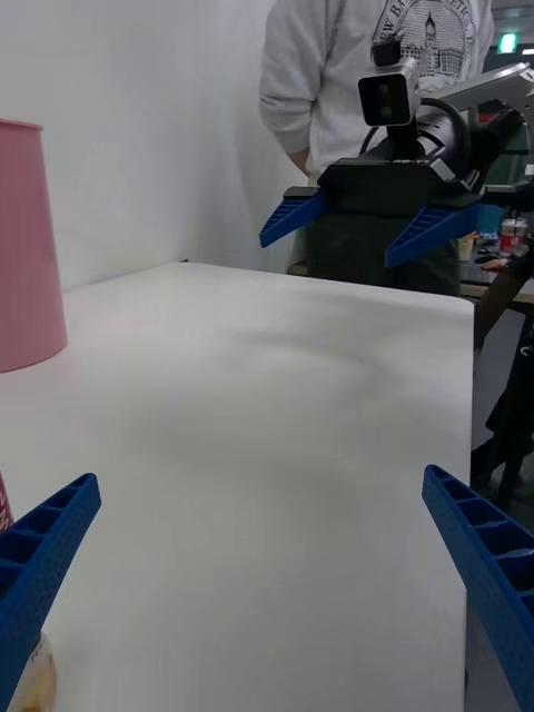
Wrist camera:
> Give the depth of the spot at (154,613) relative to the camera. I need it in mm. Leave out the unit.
199
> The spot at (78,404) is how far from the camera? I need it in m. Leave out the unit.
0.374
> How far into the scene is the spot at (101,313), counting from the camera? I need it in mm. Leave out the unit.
603
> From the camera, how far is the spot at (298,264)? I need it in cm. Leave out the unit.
158.6
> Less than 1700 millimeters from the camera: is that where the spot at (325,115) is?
yep
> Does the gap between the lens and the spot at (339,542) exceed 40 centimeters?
nope
